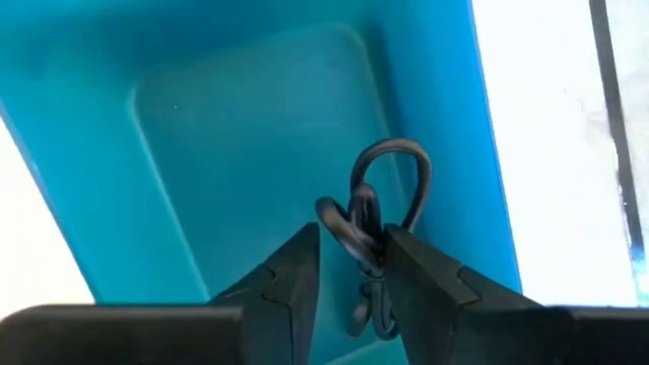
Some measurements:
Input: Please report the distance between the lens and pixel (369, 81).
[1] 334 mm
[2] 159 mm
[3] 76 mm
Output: [2]
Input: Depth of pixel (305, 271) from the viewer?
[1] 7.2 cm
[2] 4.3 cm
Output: [1]
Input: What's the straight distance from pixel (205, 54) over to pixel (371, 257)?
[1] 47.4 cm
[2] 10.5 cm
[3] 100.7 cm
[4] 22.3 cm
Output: [2]
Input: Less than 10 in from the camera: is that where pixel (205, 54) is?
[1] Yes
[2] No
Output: [1]
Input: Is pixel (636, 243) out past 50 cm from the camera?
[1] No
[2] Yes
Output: [1]
